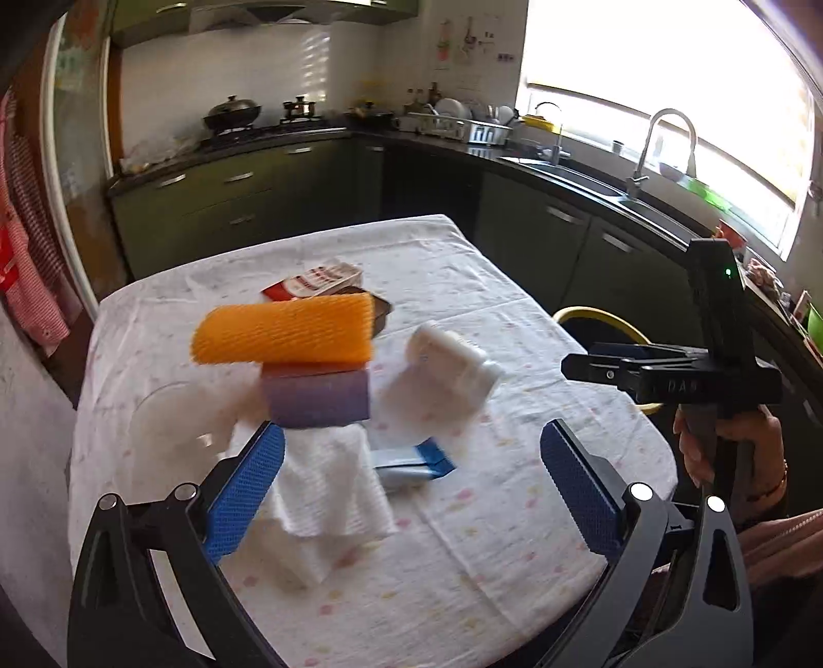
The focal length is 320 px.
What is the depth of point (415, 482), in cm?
20.7
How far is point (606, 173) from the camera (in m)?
1.026
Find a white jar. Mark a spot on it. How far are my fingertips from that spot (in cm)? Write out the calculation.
Where the fingertips would meet: pixel (408, 421), depth ≈ 13.1 cm
White jar: pixel (455, 363), depth ≈ 26.1 cm
Forward = object depth - fingertip depth = 26.1 - 13.1 = 13.0 cm
Right of the fingertips ≈ 4.0 cm
Down from the fingertips ≈ -1.4 cm
Straight-line distance = sqrt(forward^2 + right^2 + down^2) = sqrt(13.0^2 + 4.0^2 + (-1.4)^2) = 13.7 cm
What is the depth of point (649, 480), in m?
0.216
